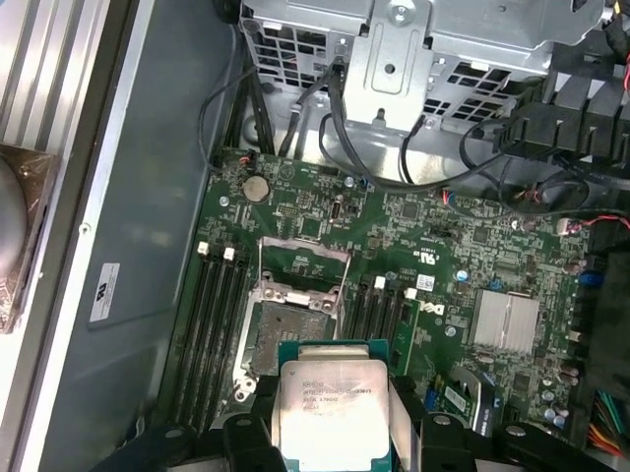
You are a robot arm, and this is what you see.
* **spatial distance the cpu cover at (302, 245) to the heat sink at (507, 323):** 166 millimetres.
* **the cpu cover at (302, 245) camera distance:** 309 millimetres.
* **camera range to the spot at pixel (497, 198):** 320 millimetres.
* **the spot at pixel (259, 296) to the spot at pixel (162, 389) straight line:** 105 millimetres.
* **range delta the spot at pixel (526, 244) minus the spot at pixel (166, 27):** 114 millimetres.
